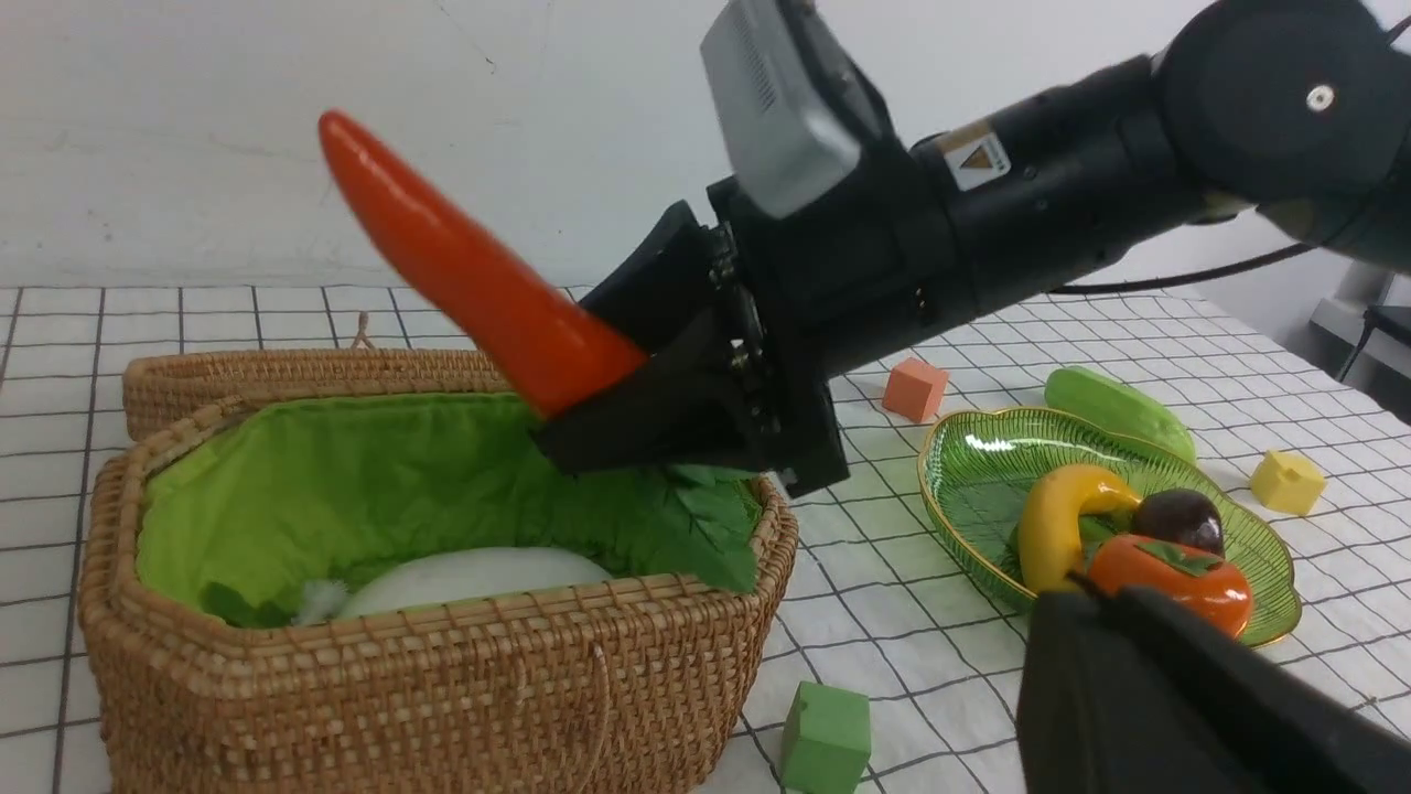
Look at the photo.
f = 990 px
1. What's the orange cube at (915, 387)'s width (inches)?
2
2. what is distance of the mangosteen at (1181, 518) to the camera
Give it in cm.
62
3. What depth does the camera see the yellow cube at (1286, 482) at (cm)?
77
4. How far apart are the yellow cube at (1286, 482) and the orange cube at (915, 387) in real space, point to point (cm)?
29
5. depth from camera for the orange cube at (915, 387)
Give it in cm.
78
